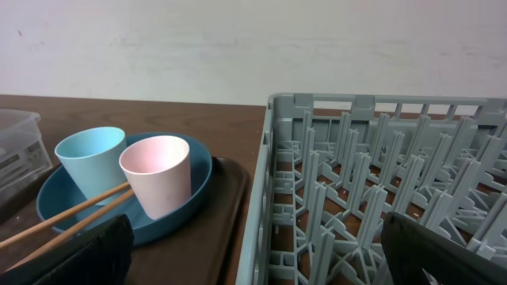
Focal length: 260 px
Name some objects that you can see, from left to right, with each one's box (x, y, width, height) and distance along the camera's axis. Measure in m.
dark brown tray: [0, 158, 248, 127]; 0.270 m
wooden chopstick: [0, 182, 129, 67]; 0.255 m
clear plastic container: [0, 109, 51, 95]; 0.351 m
blue plate: [36, 132, 176, 113]; 0.308 m
light blue cup: [55, 127, 72, 73]; 0.277 m
pink cup: [120, 135, 71, 85]; 0.316 m
gray plastic dish rack: [236, 93, 271, 192]; 0.369 m

